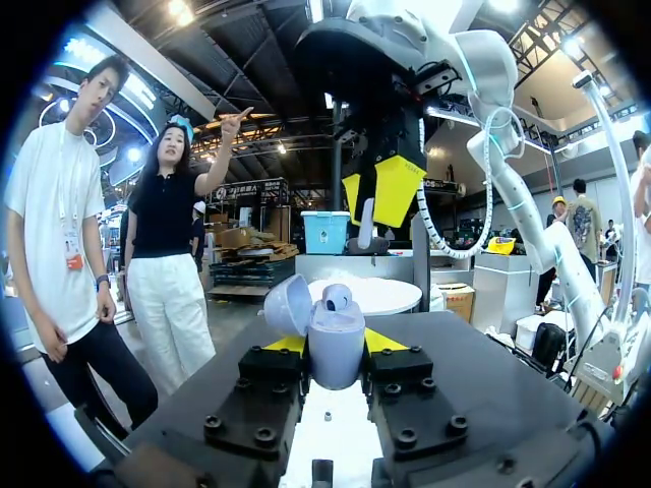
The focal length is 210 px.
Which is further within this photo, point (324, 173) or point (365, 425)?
point (324, 173)

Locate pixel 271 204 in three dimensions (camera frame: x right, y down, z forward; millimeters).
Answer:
(-1696, -1161, 5417)

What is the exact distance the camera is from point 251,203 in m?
5.372

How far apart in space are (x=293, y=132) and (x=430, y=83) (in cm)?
609.9

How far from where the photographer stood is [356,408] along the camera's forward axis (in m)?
0.249

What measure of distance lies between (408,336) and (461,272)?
84.09 inches

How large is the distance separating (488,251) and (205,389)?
2.384 meters

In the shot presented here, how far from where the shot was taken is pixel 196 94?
2406 millimetres

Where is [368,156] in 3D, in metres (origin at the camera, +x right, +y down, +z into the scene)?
(0.023, -0.064, 0.137)

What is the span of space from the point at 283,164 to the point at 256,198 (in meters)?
1.479

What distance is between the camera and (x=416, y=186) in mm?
117

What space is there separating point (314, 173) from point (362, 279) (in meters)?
5.237

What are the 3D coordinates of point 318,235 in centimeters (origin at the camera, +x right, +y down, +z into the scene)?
(-11.9, -9.7, 155.5)

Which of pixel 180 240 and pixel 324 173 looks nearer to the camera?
pixel 180 240

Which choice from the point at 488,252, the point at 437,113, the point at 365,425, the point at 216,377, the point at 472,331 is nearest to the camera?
the point at 365,425

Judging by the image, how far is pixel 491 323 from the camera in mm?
1586

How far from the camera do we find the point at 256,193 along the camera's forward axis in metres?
5.374

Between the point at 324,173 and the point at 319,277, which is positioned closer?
the point at 319,277

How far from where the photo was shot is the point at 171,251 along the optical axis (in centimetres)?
63.5

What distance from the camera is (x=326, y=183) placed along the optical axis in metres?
6.053

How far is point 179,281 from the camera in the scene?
0.647 meters

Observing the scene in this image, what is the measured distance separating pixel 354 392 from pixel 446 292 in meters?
2.046

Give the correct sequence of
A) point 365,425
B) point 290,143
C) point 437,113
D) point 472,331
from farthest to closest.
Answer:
point 290,143 > point 437,113 > point 472,331 > point 365,425
